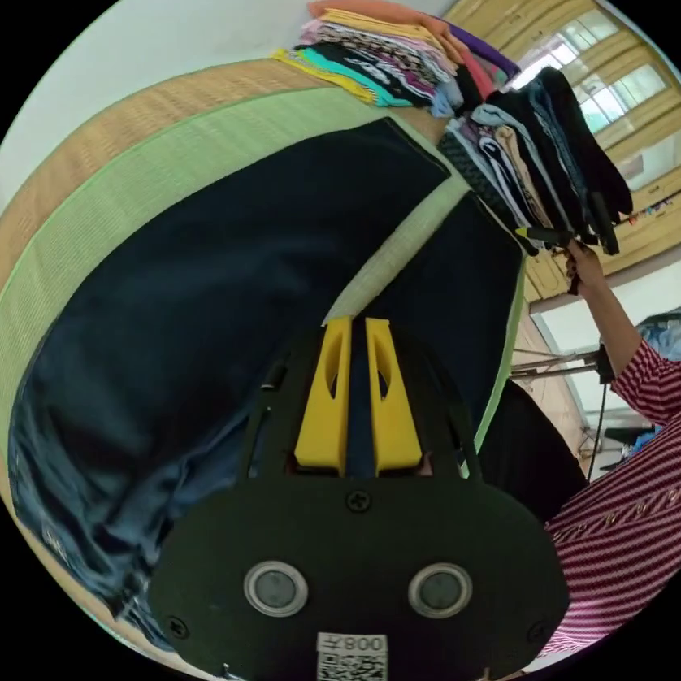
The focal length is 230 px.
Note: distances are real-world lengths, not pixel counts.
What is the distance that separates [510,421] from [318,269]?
16.46 inches

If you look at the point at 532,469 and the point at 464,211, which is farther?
the point at 464,211

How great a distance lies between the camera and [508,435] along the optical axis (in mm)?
321

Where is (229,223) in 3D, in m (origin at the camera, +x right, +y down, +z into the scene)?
(-0.145, -0.147, 0.253)

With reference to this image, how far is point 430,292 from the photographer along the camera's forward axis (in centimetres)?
33.0

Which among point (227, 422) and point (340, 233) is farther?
point (340, 233)

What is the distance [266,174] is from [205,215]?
11.6cm

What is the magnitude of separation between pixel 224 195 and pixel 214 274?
12.4 cm

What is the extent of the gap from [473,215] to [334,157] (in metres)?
0.348

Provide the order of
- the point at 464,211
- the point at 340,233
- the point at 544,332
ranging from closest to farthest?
the point at 340,233
the point at 464,211
the point at 544,332

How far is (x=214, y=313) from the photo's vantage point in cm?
23.1

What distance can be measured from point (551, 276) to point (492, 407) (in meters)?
1.739

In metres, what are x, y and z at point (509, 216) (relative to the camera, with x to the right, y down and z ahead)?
(0.472, -0.348, 0.472)

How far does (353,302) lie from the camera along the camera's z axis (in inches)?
11.44

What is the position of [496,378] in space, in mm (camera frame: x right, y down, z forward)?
(265, 68, 334)

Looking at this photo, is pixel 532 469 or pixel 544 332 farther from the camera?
pixel 544 332

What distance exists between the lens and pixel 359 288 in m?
0.298

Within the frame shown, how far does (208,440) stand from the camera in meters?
0.205

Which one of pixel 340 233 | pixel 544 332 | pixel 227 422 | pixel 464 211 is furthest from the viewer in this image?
pixel 544 332

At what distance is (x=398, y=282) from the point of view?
1.048 feet

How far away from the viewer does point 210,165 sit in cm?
25.6

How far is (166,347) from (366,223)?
31.6cm

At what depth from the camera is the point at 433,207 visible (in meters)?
0.397
